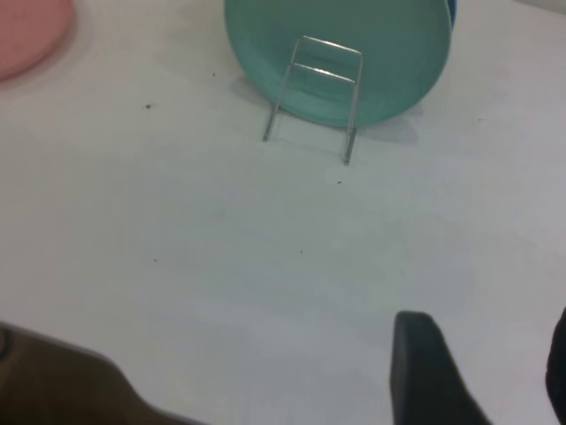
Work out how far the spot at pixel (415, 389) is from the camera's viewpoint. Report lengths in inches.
3.6 in
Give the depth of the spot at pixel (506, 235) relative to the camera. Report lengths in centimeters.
49.9 cm
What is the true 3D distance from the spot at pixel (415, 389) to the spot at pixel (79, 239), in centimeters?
41.4 cm
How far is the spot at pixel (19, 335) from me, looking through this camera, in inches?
16.3 in
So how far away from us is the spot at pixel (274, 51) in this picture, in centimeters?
52.7 cm
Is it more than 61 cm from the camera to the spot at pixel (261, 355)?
no
